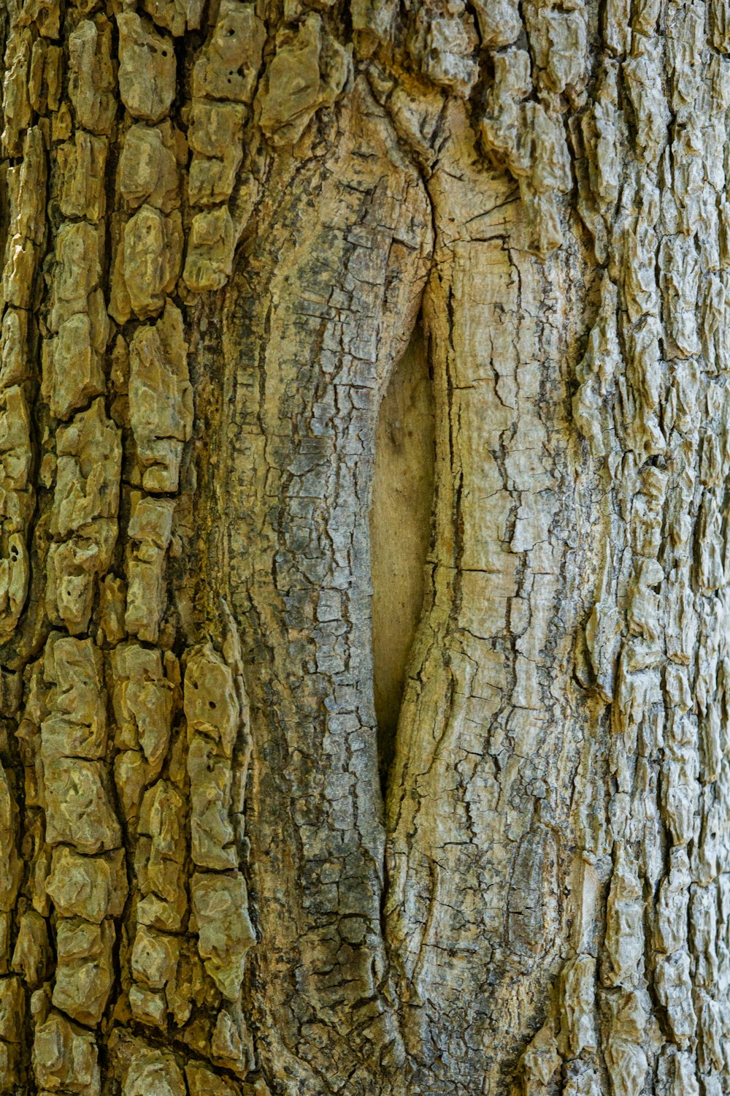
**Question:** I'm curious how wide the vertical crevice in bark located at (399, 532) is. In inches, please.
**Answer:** 1.0 in

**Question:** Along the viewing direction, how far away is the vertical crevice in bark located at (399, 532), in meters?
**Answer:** 0.528 m

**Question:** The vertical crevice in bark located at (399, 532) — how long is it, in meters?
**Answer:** 0.200 m

